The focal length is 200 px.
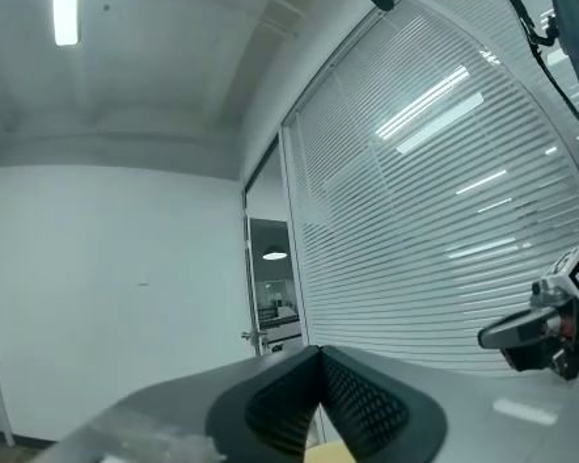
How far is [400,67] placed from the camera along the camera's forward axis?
0.545 metres

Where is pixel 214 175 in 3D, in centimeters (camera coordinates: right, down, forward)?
(-81.9, -61.2, 206.8)

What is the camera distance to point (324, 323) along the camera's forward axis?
833 millimetres

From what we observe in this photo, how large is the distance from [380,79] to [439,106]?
0.307m

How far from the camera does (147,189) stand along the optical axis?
1.654m

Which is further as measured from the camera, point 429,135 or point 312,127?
point 312,127

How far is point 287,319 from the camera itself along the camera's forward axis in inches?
85.27

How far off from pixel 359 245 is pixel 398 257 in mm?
168

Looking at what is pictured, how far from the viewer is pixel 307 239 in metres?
0.984

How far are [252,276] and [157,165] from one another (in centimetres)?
146.3

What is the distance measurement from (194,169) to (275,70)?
4.121 ft

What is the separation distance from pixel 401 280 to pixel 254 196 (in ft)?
5.893

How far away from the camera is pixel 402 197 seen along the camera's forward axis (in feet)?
1.859

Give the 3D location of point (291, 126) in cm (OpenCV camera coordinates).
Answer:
(0.4, -70.0, 124.0)

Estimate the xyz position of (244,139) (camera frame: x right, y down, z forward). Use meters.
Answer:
(-0.519, -1.036, 2.127)

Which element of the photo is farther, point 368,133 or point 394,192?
point 368,133

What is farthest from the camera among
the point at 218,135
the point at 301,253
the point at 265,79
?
the point at 218,135

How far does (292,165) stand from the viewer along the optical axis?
1.163 meters

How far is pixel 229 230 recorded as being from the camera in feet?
6.366

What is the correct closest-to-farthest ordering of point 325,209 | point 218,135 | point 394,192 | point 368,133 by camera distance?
1. point 394,192
2. point 368,133
3. point 325,209
4. point 218,135

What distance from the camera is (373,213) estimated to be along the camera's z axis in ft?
2.173

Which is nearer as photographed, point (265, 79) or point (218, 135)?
point (265, 79)

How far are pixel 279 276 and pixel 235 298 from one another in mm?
1170
